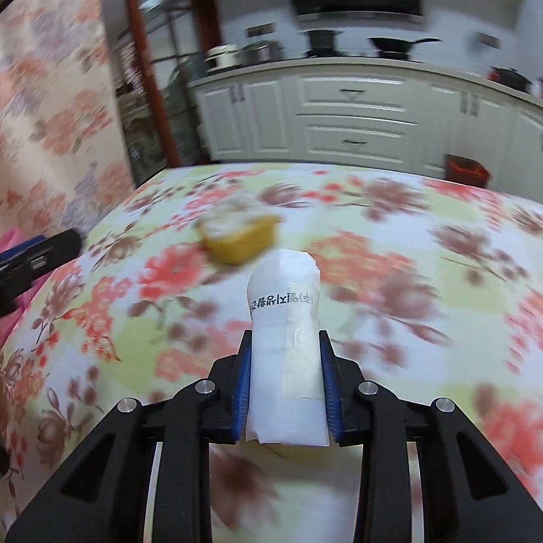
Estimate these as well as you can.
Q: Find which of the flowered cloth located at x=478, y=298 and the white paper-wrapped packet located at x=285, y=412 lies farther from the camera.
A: the flowered cloth
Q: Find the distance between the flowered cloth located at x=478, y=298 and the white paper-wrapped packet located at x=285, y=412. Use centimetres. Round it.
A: 16cm
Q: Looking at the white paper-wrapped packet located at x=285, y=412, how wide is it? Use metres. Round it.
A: 0.03m
